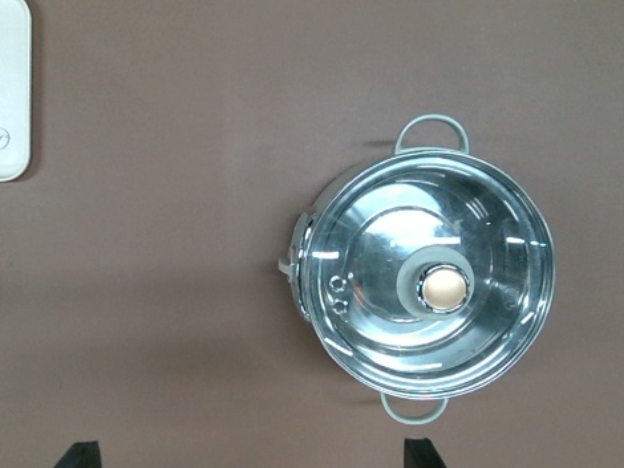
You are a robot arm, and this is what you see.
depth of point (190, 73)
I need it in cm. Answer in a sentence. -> The camera sees point (190, 73) at a depth of 60.2 centimetres.
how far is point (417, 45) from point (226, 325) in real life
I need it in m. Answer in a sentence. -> In the real scene, point (226, 325) and point (417, 45) are separated by 0.400 metres, point to point.
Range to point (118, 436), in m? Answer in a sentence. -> From where the picture was taken, point (118, 436) is about 0.627 metres away.
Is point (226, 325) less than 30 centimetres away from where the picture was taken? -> No
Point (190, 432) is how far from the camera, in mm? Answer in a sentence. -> From where the picture was taken, point (190, 432) is about 630 millimetres away.
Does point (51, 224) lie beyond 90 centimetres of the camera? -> No
